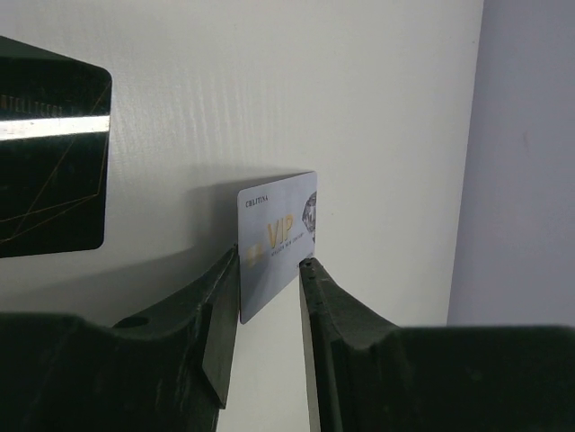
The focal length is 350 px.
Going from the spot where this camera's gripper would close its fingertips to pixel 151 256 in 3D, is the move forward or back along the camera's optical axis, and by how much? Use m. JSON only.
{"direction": "back", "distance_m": 0.030}

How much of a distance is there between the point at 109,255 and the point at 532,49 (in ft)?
1.931

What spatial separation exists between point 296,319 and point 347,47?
0.157m

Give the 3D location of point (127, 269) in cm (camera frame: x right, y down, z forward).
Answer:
(-5.3, 1.6, 11.3)

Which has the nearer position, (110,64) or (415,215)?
(110,64)

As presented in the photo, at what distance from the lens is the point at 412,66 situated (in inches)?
11.23

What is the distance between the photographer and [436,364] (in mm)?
31

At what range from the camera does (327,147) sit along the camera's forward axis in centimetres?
19.9

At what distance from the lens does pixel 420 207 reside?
0.365 metres

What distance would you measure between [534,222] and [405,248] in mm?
308

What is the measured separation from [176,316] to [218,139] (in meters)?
0.074

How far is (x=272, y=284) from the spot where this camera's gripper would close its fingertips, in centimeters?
1.9

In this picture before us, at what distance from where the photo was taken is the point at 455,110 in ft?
1.402

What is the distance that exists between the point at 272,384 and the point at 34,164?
0.521 feet

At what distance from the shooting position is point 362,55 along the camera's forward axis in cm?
21.4

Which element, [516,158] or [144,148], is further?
[516,158]

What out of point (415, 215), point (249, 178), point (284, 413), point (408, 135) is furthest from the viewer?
point (415, 215)

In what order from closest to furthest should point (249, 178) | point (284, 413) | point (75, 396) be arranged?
point (75, 396), point (249, 178), point (284, 413)

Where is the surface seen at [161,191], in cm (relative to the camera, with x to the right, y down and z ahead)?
(-4.3, -1.0, 11.8)

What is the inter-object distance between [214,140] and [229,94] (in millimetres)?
19

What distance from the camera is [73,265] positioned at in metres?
0.099

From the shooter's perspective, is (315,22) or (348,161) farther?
(348,161)

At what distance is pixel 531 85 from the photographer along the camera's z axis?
48.6 cm

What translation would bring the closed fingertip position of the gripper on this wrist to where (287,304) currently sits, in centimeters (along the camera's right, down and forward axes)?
(0.5, 2.7, 4.4)

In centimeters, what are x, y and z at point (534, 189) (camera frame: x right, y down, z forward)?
(36.0, -4.5, 51.3)

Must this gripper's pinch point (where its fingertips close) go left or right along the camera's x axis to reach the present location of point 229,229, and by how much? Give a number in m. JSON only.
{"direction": "left", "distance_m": 0.019}

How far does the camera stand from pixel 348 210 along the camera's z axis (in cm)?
23.3
